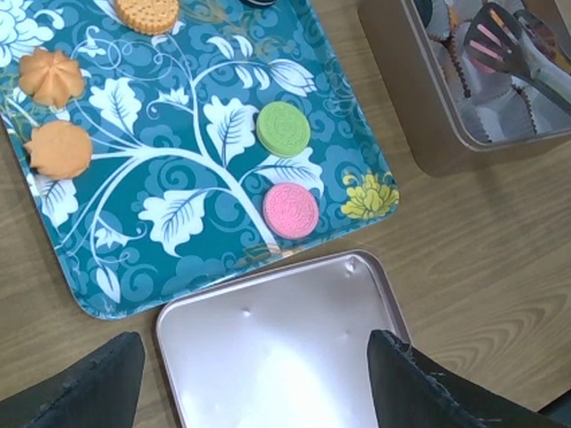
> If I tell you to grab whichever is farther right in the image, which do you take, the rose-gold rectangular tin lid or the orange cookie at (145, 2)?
the rose-gold rectangular tin lid
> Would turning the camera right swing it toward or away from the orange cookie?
away from
